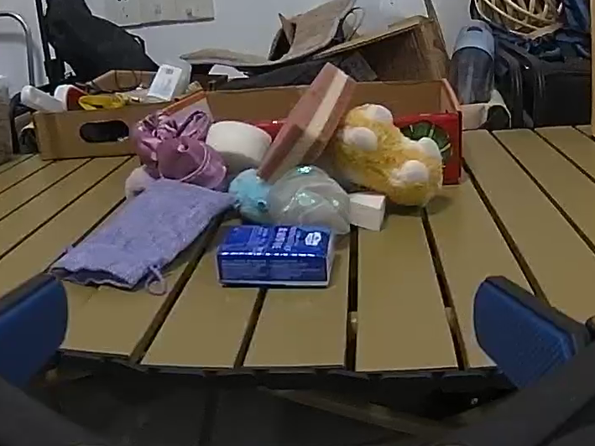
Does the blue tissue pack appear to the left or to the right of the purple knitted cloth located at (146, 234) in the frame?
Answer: right
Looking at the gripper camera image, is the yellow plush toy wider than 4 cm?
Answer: yes
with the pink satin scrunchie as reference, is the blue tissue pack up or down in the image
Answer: down
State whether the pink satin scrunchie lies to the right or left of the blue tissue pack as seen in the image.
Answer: left
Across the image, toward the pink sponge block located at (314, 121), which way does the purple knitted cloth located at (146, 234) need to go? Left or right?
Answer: right
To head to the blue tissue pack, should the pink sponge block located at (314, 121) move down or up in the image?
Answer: down
